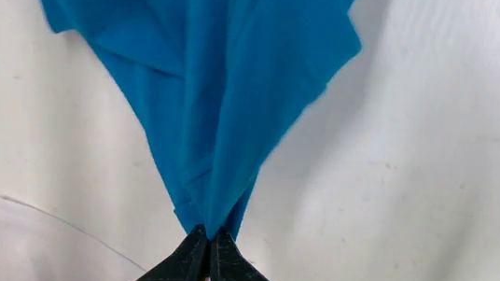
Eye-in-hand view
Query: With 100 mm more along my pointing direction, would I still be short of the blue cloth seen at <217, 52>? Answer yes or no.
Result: No.
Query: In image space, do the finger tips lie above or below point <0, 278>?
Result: Above.
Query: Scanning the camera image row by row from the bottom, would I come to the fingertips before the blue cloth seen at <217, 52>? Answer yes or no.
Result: Yes.
